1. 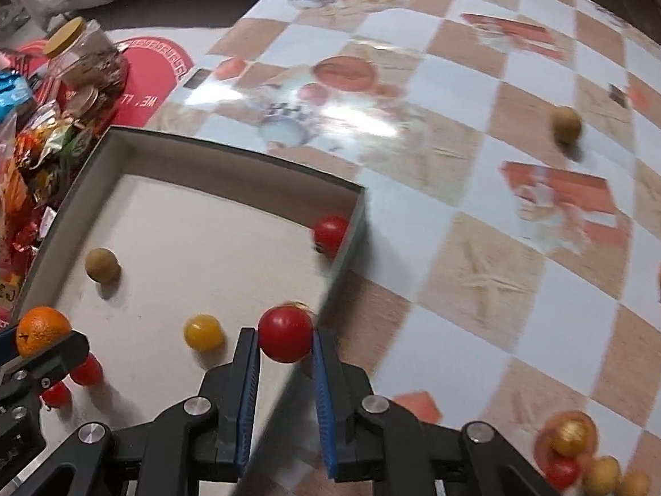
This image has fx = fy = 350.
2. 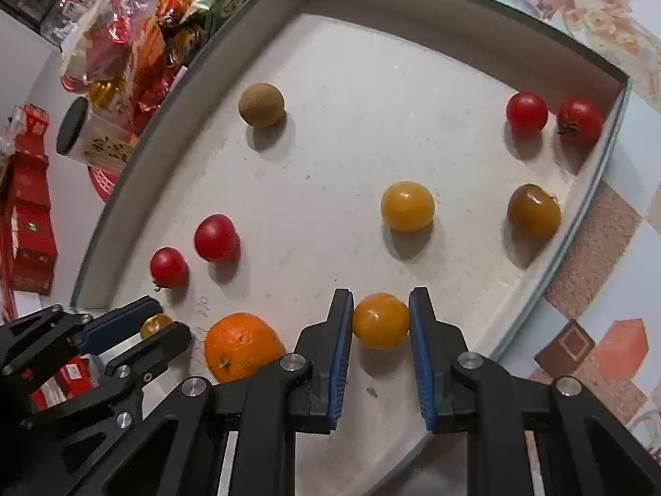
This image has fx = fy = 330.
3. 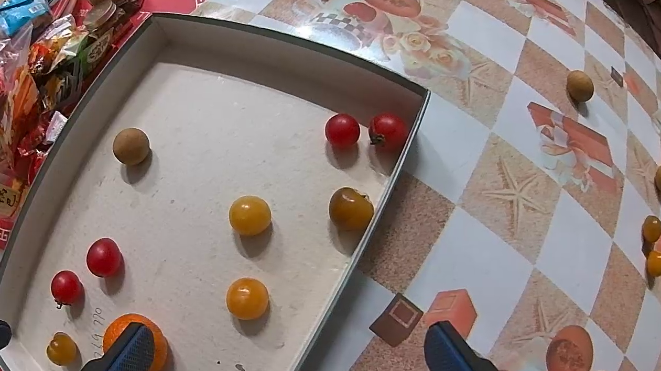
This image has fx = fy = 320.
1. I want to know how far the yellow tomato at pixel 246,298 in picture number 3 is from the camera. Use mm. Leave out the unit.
156
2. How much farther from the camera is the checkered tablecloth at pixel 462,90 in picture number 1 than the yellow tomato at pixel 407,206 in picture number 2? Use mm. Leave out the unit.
88
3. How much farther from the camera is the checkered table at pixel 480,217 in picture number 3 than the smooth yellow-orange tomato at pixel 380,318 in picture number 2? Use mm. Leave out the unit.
54
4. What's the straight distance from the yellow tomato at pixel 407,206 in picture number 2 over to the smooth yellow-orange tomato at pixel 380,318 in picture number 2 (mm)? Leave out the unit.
44
